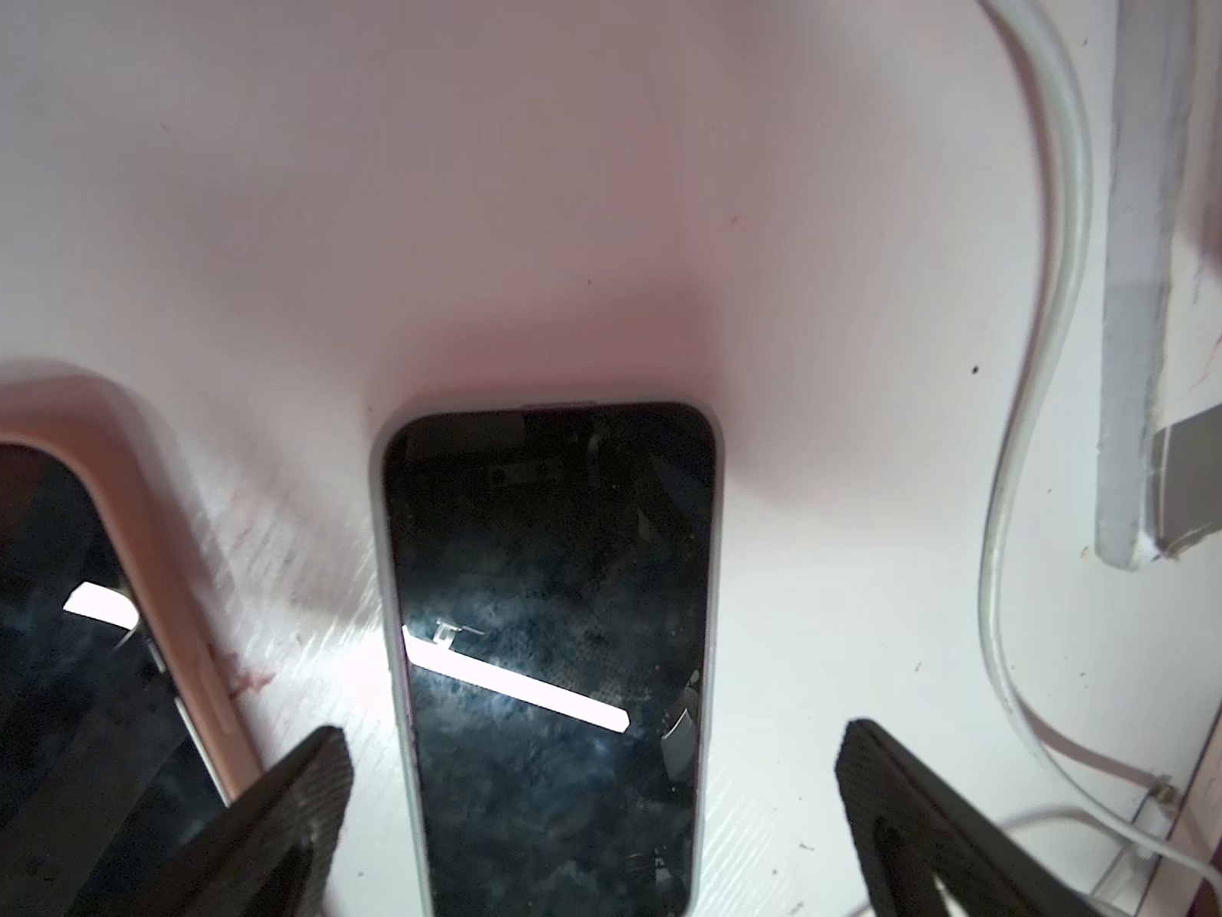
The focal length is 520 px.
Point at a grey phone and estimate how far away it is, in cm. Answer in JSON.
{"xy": [549, 596], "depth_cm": 11.4}
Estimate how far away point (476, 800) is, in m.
0.12
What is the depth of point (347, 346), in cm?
10.1
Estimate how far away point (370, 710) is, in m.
0.12
